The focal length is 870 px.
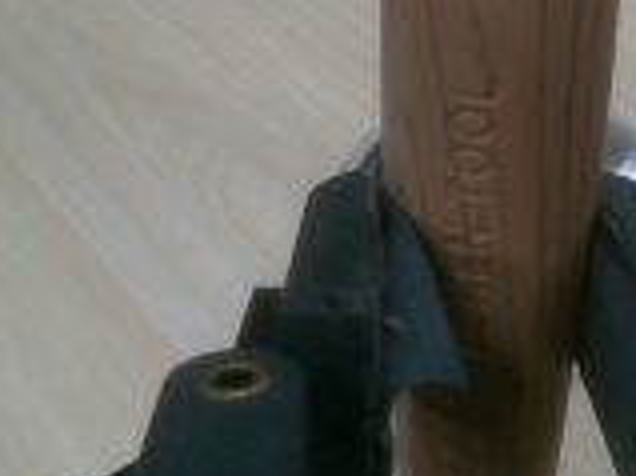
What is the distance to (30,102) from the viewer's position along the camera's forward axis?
40.3 cm

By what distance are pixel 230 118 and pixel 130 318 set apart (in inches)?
4.21

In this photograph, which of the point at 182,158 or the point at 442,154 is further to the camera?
the point at 182,158

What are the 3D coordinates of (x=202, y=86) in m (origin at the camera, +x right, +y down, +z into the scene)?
(-0.053, -0.070, 0.402)

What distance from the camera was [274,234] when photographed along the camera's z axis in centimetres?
34.5

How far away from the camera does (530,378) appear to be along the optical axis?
0.314ft

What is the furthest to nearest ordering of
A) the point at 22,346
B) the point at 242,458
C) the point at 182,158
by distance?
1. the point at 182,158
2. the point at 22,346
3. the point at 242,458

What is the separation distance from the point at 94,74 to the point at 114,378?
164 mm

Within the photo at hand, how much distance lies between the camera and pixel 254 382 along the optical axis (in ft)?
0.24

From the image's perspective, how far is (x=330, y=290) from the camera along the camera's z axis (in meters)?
0.08

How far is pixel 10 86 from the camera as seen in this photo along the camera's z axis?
411 millimetres

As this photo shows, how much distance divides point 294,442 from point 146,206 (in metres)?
0.30

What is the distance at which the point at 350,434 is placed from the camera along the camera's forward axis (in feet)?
0.25

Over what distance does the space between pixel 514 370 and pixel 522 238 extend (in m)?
0.02

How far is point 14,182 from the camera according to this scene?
374 mm

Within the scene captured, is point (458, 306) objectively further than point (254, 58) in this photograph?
No

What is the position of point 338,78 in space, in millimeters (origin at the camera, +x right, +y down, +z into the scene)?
(10, -74, 401)

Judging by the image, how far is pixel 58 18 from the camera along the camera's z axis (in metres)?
0.44

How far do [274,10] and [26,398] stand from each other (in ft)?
0.73

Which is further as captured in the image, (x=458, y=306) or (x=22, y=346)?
(x=22, y=346)

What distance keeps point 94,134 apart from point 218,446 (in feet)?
1.12

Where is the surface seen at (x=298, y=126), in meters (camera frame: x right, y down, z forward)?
(-0.008, -0.049, 0.382)

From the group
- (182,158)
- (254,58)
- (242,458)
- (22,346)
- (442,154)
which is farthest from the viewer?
(254,58)
